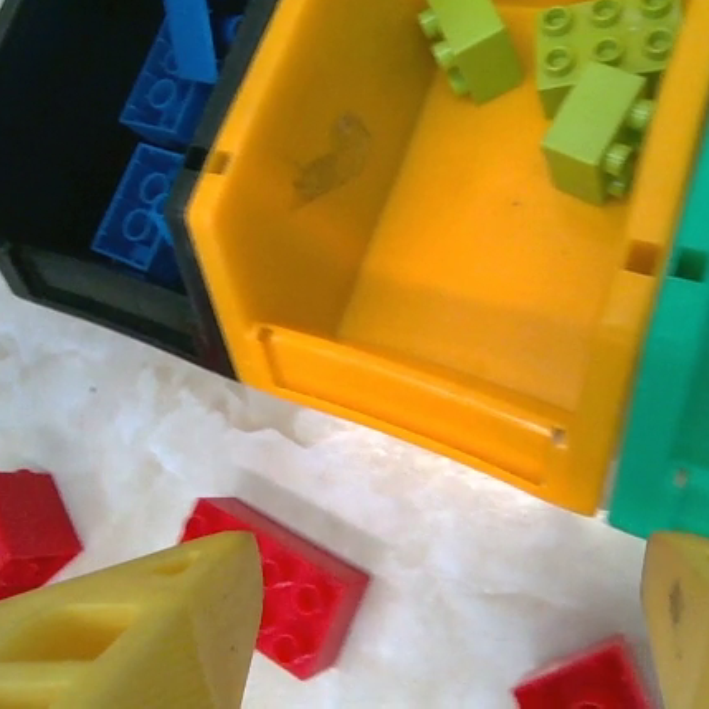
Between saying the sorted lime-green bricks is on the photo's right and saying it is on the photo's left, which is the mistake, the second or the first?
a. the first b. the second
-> b.
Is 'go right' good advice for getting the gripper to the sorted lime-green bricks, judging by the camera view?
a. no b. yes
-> b.
